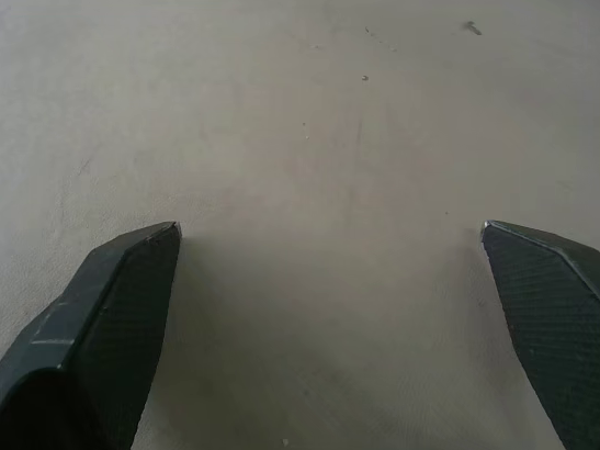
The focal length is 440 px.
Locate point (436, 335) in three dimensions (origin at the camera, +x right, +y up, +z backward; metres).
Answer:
(0.030, -0.024, -0.096)

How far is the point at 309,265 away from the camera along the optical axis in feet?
0.340

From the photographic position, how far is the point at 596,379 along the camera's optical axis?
0.212 feet

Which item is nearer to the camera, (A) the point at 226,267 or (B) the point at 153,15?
(A) the point at 226,267

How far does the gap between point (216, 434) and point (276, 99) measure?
0.314 ft

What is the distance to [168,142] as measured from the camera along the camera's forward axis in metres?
0.122

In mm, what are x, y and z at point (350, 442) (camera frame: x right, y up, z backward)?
(9, -41, -83)

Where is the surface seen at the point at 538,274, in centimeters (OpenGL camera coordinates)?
(4.3, -0.9, -8.0)

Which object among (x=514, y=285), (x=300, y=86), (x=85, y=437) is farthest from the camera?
(x=300, y=86)

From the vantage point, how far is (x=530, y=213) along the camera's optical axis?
0.384 ft

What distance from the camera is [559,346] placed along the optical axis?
0.238 feet

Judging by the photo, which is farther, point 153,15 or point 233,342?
point 153,15

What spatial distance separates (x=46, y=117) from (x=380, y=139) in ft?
0.316

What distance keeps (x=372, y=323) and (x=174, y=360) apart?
42 millimetres

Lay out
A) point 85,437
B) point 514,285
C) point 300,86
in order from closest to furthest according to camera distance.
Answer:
point 85,437
point 514,285
point 300,86

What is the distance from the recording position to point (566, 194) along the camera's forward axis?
122 mm

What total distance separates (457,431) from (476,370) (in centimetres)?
1.3

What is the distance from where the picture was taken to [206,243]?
0.105 m

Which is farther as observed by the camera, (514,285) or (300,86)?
(300,86)

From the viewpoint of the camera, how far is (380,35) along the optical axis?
16.0cm

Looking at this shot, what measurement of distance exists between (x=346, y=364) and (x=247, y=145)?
2.60 inches

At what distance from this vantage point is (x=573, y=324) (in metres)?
0.070
